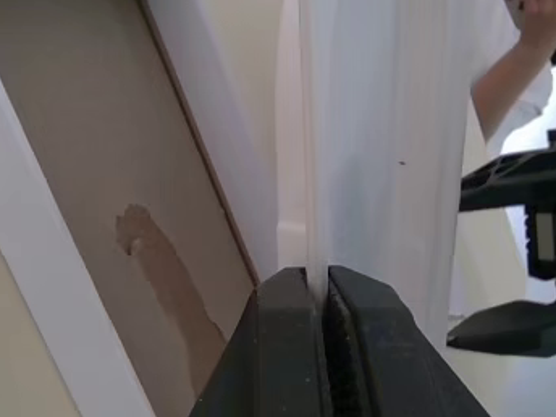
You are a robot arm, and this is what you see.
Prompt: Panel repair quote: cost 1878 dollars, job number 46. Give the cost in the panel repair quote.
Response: The panel repair quote is 1878 dollars.

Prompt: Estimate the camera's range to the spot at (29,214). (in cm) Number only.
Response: 14.3

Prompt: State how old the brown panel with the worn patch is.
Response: Can't tell from the photo

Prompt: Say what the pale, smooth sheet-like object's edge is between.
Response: The black gripper fingers

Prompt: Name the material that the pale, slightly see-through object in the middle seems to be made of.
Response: It seems to be made of plastic.

